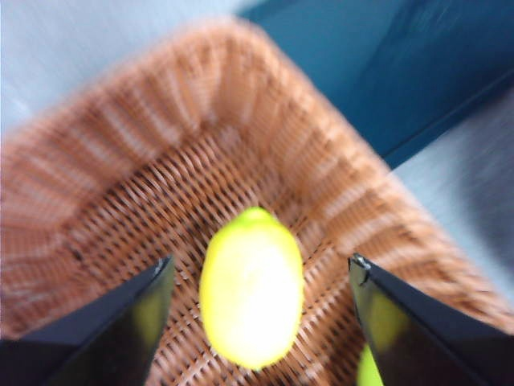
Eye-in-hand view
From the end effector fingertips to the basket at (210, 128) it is 160 mm.
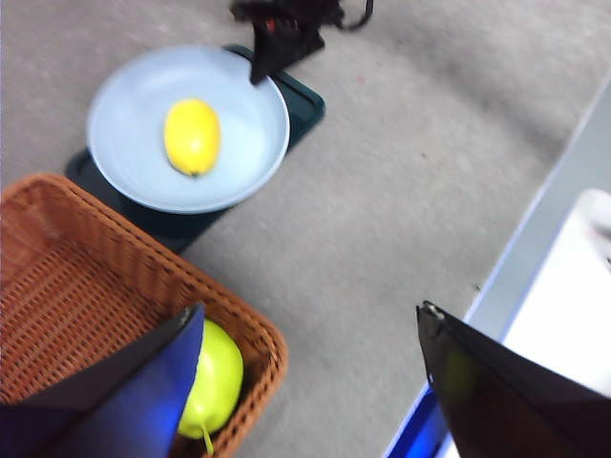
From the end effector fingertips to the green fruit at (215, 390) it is 206 mm.
